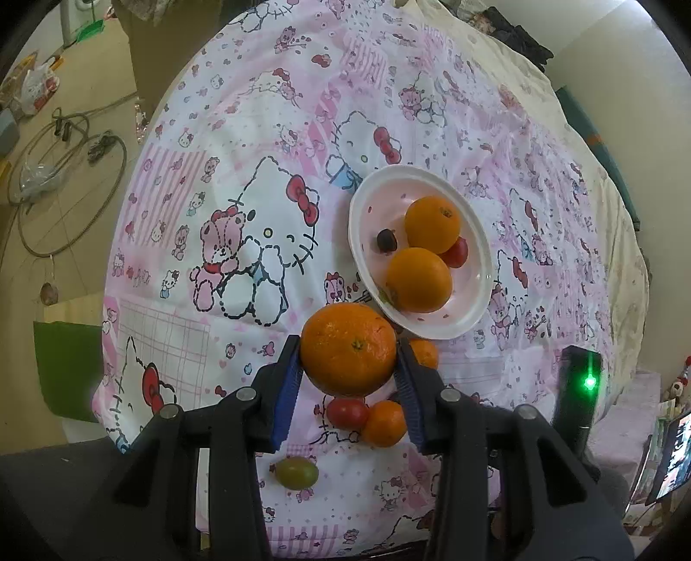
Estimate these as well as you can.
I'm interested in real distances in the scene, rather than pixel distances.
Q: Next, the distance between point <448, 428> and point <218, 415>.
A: ~6.7cm
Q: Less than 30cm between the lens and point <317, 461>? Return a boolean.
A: True
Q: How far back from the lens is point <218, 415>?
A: ~6.4cm
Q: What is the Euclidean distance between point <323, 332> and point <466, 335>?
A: ~23.6cm
